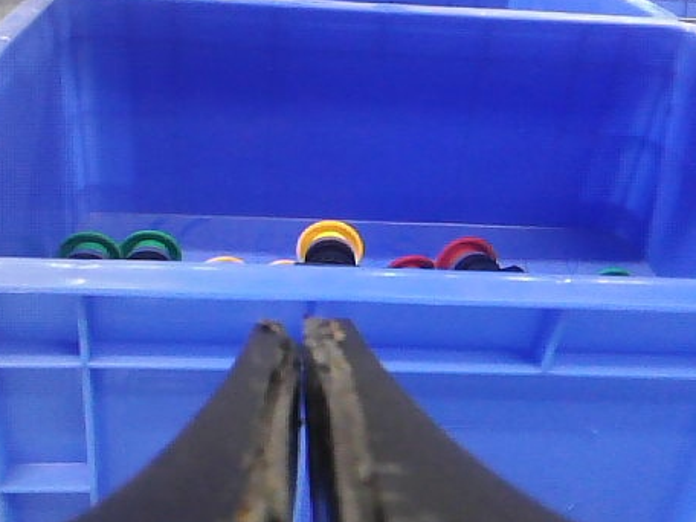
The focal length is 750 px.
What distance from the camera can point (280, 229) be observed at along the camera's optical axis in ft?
1.739

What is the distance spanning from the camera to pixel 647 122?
53.4cm

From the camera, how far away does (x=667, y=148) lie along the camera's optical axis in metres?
0.524

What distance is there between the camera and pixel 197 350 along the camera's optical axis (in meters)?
0.215

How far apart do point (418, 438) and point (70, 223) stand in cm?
44.3

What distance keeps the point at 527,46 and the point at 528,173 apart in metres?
0.095

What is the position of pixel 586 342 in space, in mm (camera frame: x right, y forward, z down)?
(70, 230, 24)

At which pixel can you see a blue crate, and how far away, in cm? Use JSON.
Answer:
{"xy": [269, 289], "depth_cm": 20.3}

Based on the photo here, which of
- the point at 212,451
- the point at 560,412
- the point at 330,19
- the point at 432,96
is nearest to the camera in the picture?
the point at 212,451

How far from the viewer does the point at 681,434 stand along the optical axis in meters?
0.259

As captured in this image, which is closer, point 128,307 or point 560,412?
point 128,307

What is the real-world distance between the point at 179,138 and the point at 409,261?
0.576ft

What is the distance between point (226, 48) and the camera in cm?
46.8

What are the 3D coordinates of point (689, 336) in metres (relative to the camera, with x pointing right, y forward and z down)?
(0.100, 0.234, 0.022)

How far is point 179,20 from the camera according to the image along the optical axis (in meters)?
0.455

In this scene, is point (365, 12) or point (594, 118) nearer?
point (365, 12)

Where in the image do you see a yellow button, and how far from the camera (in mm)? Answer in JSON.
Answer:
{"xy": [328, 238], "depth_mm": 429}

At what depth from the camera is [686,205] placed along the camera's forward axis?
19.85 inches
